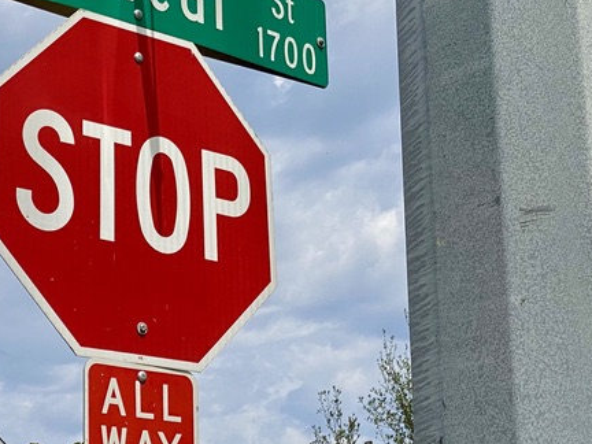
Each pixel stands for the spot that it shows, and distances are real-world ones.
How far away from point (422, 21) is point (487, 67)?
165 mm

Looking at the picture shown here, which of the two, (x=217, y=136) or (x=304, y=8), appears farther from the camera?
(x=304, y=8)

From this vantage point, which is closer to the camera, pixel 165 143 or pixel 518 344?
pixel 518 344

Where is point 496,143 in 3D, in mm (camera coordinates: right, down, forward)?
(277, -109, 1982)

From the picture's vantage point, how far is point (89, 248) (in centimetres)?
356

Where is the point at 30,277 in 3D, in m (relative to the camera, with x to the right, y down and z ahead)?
(-0.61, 0.13, 3.42)

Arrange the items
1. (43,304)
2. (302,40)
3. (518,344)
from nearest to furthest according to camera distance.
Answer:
(518,344), (43,304), (302,40)

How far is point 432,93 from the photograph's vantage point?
2.09 m

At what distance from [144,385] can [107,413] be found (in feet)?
0.44

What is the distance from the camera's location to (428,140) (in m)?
2.09

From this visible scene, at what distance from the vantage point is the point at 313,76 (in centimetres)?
487

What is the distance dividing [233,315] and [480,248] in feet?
6.25

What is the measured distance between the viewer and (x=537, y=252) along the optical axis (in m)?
1.91

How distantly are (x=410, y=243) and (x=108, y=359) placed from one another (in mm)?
1548

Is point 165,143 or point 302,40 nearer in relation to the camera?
point 165,143

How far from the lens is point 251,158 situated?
13.4 ft

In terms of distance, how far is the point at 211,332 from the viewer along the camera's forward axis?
12.3ft

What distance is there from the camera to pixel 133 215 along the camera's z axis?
3686 millimetres

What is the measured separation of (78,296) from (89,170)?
1.09 ft

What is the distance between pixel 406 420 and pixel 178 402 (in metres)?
19.6

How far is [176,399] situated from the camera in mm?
3623

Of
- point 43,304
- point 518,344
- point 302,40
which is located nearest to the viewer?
point 518,344

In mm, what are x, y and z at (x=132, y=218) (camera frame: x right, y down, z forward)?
(-407, -10, 3680)
